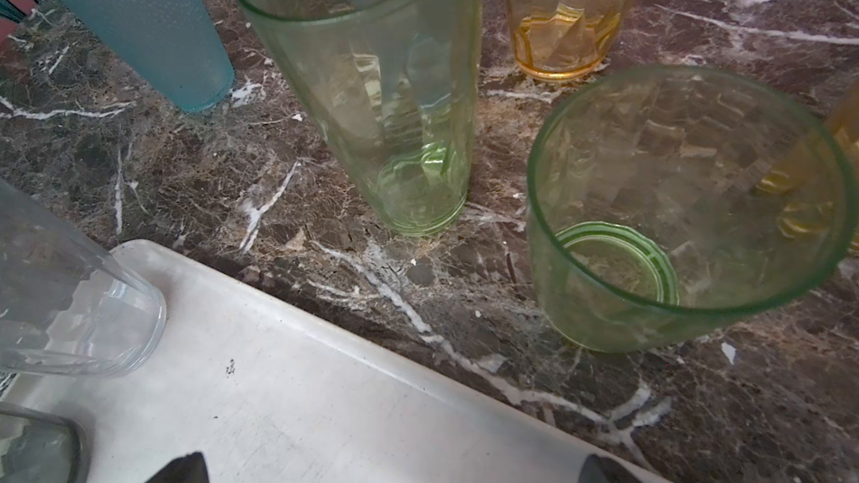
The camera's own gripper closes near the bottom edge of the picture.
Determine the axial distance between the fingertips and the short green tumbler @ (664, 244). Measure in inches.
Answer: 4.3 inches
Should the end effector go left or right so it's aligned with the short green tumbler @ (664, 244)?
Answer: right
